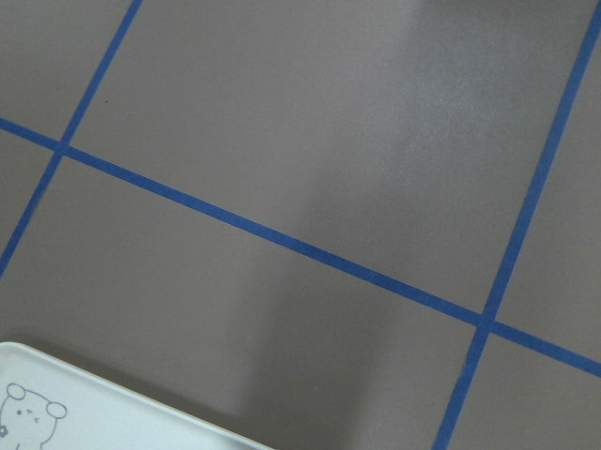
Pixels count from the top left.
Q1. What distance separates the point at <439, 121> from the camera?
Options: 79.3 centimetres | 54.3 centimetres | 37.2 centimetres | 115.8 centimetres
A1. 37.2 centimetres

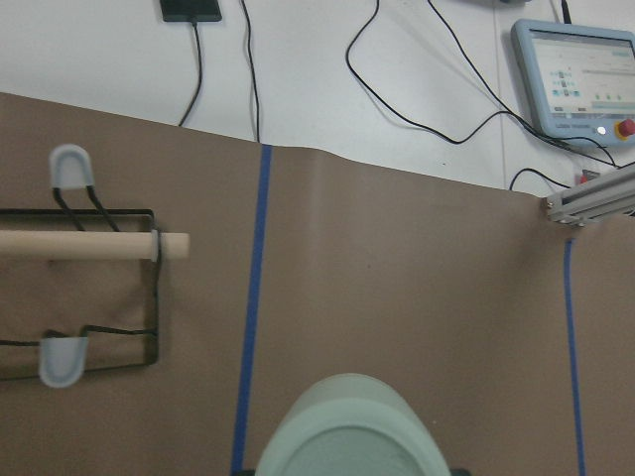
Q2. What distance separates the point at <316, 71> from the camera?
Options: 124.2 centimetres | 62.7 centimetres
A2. 62.7 centimetres

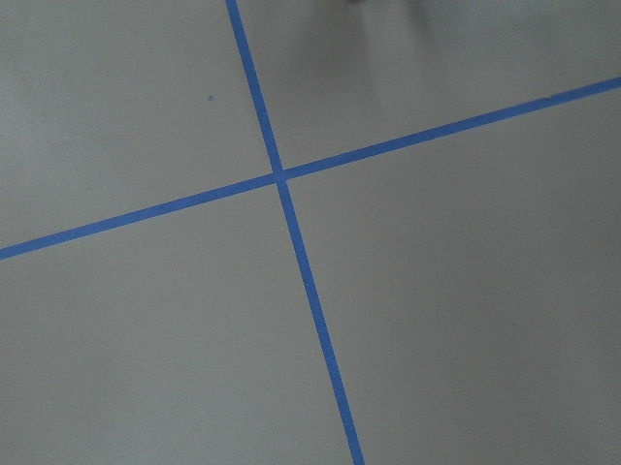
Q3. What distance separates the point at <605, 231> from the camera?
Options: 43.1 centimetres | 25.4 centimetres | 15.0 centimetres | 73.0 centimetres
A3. 43.1 centimetres

